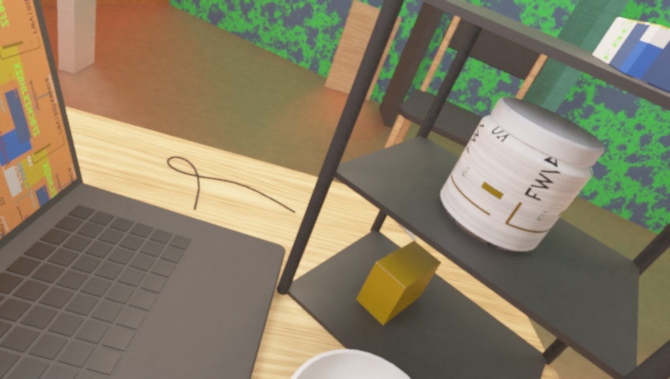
**Depth comparison between the jar seen at column 519, row 174 and the block seen at column 397, row 281: which is farther? Tell me briefly.**
The block, I'd say.

**So how far away from us is point column 133, row 245 in this picture? Tell me briefly.**
About 374 millimetres from the camera.

**Tell me how far into the scene point column 609, row 334 sits, measured from the camera. Tell me briefly.**
Depth: 270 millimetres.

**Straight-line distance, point column 615, row 5 to the jar seen at column 519, row 174? Tell me briefly.**
Around 1949 millimetres, point to point.

